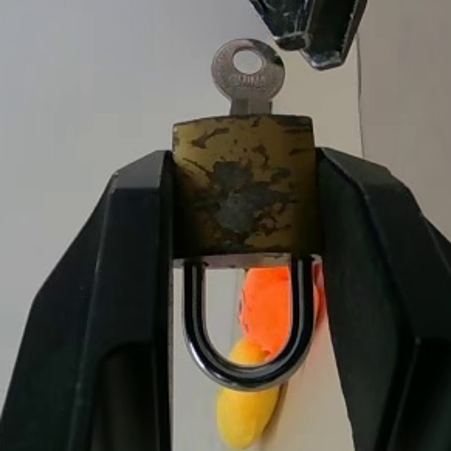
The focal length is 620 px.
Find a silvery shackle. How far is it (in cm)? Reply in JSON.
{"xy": [247, 330], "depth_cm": 44.1}
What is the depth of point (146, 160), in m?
0.094
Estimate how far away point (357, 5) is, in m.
0.095
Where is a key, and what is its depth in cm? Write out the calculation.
Pixel: (250, 76)
Edges: (213, 76), (284, 76)
Size in the image = 284 − 213 = 71 px
Real size ≈ 1.2 cm
Distance = focal length × real size / size in the image = 620 × 1.2 / 71 = 10.5 cm
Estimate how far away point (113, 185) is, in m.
0.085
